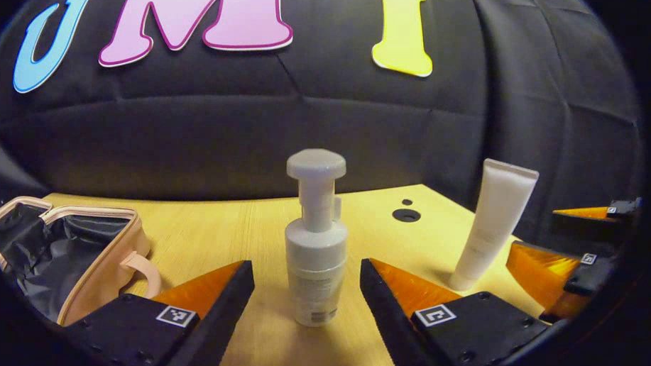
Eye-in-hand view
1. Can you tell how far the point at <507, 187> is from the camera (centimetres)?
The depth is 16.7 centimetres.
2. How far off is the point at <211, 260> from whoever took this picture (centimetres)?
Roughly 28.3 centimetres.
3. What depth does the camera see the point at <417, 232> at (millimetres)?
It's roughly 379 millimetres from the lens.
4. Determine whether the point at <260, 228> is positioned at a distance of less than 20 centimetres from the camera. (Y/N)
N
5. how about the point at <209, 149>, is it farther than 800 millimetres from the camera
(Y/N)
N
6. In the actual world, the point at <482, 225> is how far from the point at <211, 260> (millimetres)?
Around 343 millimetres, point to point.
